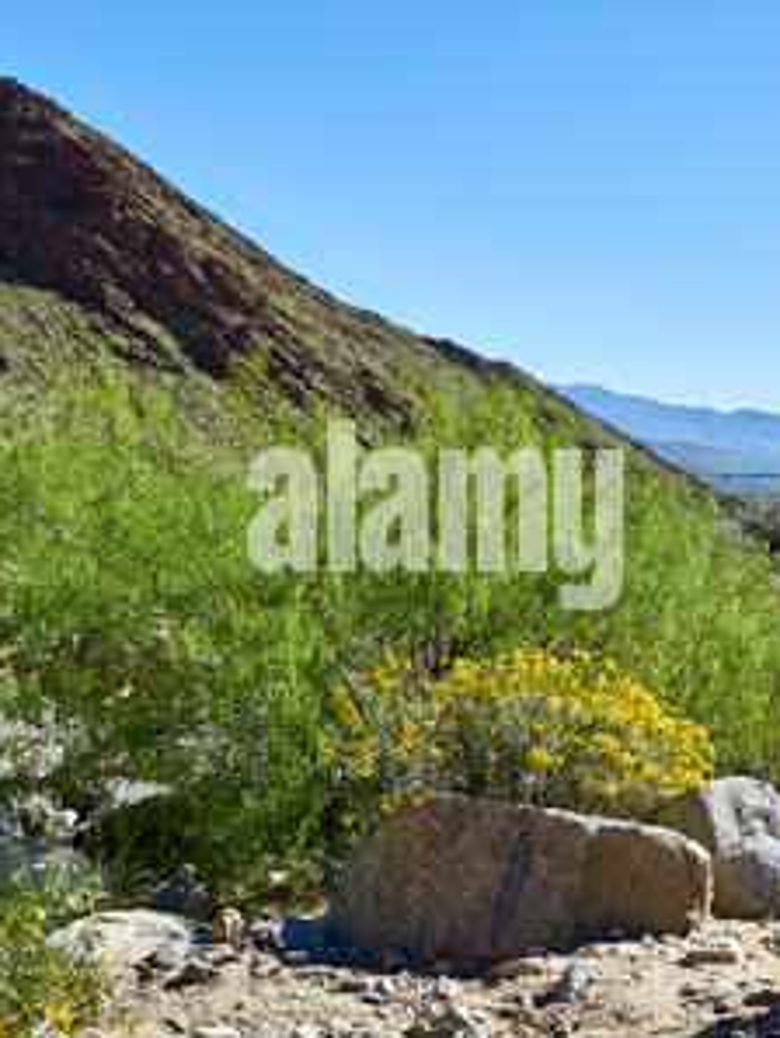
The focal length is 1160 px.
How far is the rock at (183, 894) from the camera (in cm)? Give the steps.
Opposite edges: (152, 896), (209, 896)
True size ≈ 30.5 cm
Size in the image = 209 - 152 = 57 px
Depth = focal length × true size / size in the image = 1160 × 30.5 / 57 = 620.7 cm
